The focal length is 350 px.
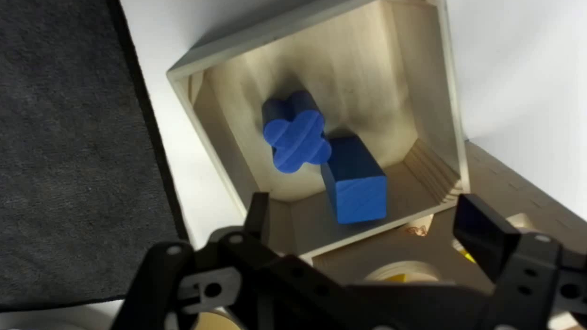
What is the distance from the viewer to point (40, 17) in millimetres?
192

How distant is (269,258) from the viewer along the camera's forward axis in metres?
0.100

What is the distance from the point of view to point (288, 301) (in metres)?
0.084

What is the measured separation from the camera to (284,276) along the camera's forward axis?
8.9 centimetres

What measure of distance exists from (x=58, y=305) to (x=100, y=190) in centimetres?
12.0

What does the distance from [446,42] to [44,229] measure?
292mm

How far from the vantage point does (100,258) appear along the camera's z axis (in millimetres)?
272

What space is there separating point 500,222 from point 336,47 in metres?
0.141

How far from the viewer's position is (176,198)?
25.9 cm

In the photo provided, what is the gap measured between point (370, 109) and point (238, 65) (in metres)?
0.094

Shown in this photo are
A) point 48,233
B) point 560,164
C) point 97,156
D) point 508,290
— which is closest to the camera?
point 508,290

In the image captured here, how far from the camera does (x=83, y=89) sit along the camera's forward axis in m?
0.213

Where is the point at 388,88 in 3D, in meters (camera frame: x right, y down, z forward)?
(0.065, -0.052, 0.235)

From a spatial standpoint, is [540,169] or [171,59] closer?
[171,59]

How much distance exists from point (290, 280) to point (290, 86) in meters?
0.161

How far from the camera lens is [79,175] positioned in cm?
24.0

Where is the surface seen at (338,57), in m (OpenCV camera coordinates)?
(0.029, -0.069, 0.221)

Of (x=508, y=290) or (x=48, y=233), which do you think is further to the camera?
(x=48, y=233)

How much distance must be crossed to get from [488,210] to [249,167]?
16.1 centimetres

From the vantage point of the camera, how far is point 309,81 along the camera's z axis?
227 millimetres

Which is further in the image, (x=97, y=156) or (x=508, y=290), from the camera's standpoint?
(x=97, y=156)

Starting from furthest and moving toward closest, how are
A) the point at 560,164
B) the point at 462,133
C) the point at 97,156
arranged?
the point at 560,164 > the point at 97,156 > the point at 462,133

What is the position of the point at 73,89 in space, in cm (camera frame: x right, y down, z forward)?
(-13.4, -4.6, 21.2)
